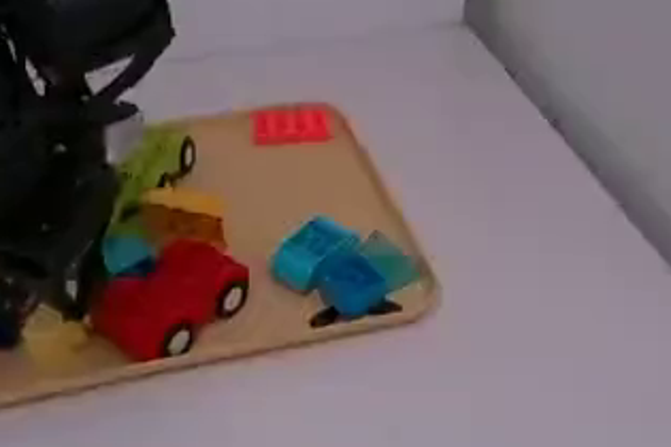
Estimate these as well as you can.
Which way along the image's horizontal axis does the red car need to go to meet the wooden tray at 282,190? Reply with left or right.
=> right
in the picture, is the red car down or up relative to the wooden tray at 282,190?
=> down
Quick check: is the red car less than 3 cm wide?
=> no
